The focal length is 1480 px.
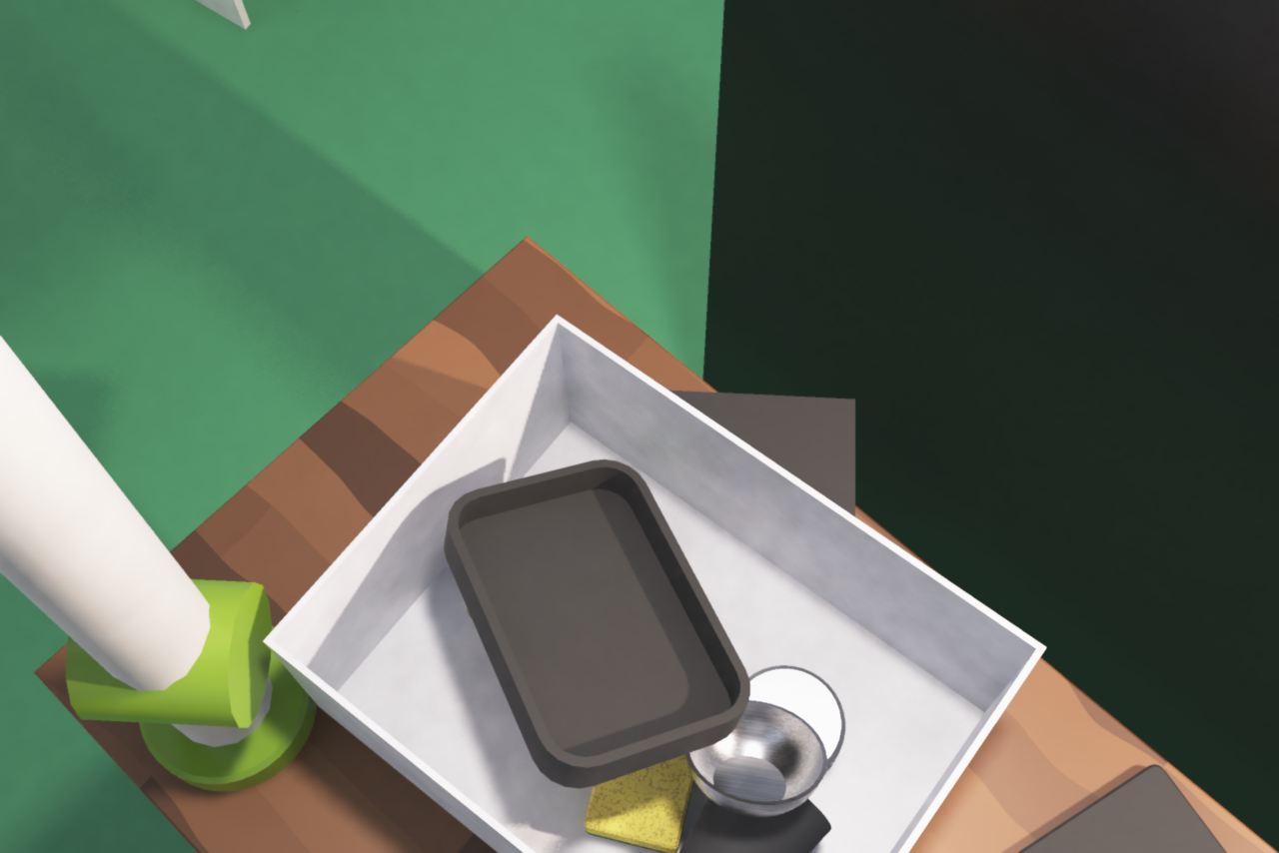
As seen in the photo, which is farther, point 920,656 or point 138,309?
point 138,309

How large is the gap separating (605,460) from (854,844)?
326 millimetres

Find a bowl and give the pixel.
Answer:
(761, 763)

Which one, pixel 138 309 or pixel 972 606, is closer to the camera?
pixel 972 606

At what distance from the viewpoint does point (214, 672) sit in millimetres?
915

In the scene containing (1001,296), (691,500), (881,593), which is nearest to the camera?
(881,593)

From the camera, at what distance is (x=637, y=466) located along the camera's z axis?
1173 millimetres

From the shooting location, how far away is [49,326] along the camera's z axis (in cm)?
226.6

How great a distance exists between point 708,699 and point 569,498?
0.180 meters

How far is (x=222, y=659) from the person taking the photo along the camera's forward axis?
0.915 metres

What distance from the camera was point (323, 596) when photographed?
0.976 metres

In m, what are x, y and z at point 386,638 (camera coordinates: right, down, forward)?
(-0.192, 0.161, 1.120)

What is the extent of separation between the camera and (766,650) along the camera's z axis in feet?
3.647

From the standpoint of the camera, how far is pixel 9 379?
2.089 feet

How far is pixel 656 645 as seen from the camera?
39.22 inches

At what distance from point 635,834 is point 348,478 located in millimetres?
367

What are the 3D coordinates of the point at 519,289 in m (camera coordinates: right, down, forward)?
(-0.102, -0.116, 1.250)

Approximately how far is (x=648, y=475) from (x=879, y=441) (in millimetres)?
596
